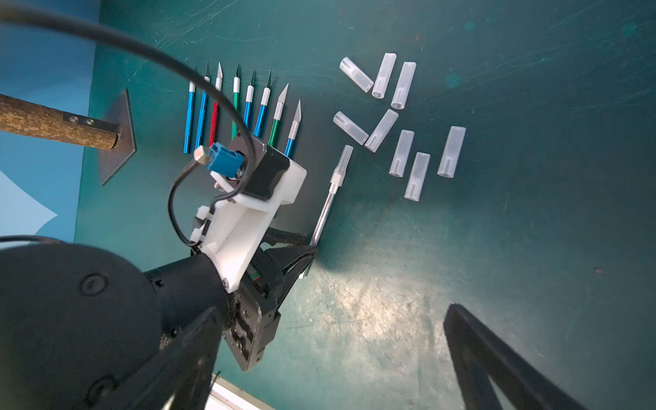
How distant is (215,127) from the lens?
33.9 centimetres

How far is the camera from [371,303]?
223mm

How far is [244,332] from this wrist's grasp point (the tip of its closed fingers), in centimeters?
10.1

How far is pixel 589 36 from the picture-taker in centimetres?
16.7

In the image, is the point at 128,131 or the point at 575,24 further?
the point at 128,131

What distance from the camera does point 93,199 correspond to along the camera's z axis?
0.514 m

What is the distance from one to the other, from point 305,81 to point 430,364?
296 millimetres

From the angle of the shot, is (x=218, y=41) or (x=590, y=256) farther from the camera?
(x=218, y=41)

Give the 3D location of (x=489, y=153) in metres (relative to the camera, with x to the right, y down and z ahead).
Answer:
(0.133, -0.030, 0.189)

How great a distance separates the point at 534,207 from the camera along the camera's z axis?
0.174 m

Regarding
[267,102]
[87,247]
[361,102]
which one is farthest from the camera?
[267,102]

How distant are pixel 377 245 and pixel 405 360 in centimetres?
9.7

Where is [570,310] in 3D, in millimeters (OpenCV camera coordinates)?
(170, 78, 162)

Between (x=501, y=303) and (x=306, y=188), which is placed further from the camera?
(x=306, y=188)

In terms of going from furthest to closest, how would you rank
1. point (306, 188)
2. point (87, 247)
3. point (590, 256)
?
point (306, 188) → point (590, 256) → point (87, 247)

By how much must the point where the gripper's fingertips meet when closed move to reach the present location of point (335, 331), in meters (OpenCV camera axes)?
(0.006, 0.083, 0.142)

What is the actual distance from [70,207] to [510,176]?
0.844 metres

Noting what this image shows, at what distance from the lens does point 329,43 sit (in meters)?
0.266

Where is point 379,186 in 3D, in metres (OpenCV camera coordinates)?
(0.051, -0.006, 0.228)

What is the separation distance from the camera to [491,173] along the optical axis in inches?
7.39

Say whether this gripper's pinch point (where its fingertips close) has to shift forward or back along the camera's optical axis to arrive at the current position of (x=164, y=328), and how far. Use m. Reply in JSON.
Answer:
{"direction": "forward", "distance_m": 0.033}

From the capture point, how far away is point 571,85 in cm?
17.0

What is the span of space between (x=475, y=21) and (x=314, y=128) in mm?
174

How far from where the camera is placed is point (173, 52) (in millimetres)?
411

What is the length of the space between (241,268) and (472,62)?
0.242 meters

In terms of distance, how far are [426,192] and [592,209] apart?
0.108 meters

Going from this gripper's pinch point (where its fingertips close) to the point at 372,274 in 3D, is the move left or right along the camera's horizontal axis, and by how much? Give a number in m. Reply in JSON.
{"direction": "right", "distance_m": 0.043}
